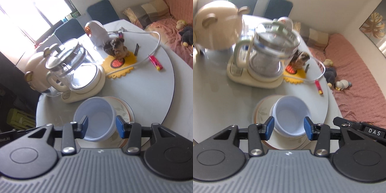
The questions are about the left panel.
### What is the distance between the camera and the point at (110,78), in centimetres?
~45.8 centimetres

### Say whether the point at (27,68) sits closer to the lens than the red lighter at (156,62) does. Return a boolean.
False

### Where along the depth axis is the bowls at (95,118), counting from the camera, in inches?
~12.0 inches

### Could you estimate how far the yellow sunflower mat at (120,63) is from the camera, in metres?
~0.472 metres

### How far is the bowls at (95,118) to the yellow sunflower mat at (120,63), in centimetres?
~29.0 centimetres

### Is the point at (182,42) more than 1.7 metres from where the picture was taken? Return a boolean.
False

